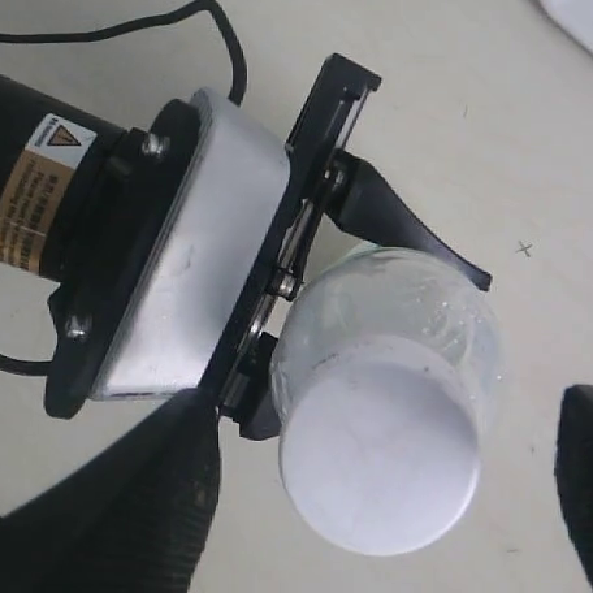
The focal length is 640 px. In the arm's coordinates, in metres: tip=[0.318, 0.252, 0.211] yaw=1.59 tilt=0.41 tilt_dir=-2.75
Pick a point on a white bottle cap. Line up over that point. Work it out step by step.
White bottle cap: at (380, 453)
Going straight down, the gripper lands at: (394, 430)
Offset right in the image ≈ -0.002 m
Offset up in the image ≈ -0.005 m
Image right, in the arm's axes = (cos(yaw), sin(yaw)) = (cos(1.59), sin(1.59)) = (-0.019, 1.000)
Image up, in the arm's axes = (-sin(yaw), cos(yaw)) = (-1.000, -0.019)
Move = offset right × image right + offset up × image up = -0.002 × (-0.019, 1.000) + (-0.005) × (-1.000, -0.019) = (0.005, -0.002) m
Target = tip + move = (0.318, 0.252) + (0.005, -0.002) = (0.323, 0.250) m
Length of the move = √(0.005² + (-0.002)²) = 0.005 m
Lined up to begin with (within 0.02 m)? 0.005 < 0.02, so yes
